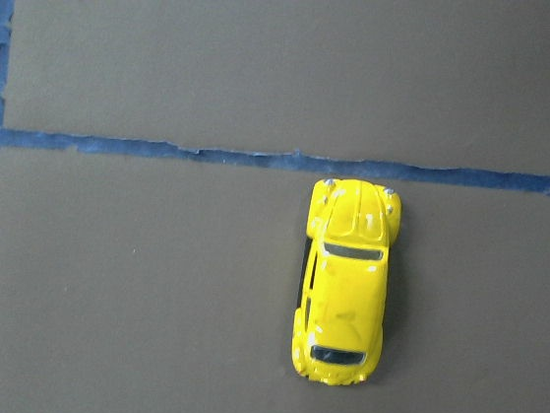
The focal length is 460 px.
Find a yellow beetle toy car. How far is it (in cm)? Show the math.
Position in the image: (352, 226)
Edge pixels: (329, 383), (359, 180)
Size in pixels = sqrt((359 - 329)**2 + (383 - 180)**2) = 205 px
Real size ~ 9.8 cm
Distance = focal length * real size / size in pixels = 460 * 9.8 / 205 = 22.0 cm
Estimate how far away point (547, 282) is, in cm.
24.6
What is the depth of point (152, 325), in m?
0.236
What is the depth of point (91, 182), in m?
0.235
